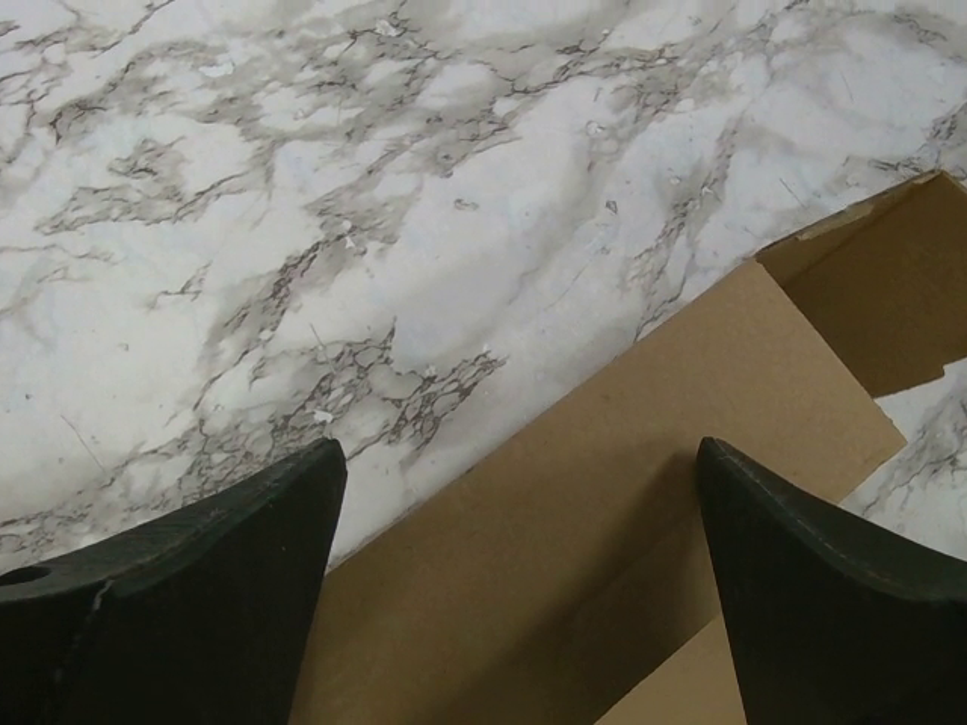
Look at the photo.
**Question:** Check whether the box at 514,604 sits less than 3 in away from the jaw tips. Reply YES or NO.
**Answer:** YES

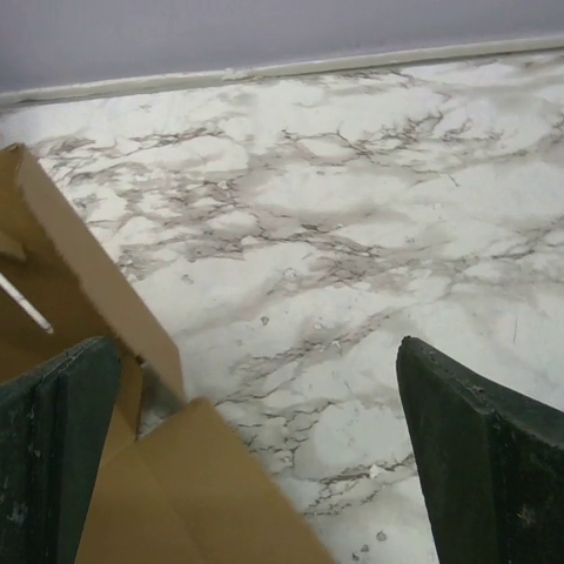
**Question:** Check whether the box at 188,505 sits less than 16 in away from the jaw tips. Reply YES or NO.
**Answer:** YES

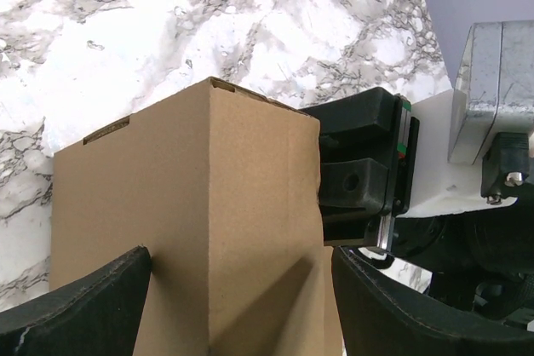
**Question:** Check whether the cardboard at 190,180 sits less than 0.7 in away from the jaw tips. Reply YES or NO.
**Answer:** NO

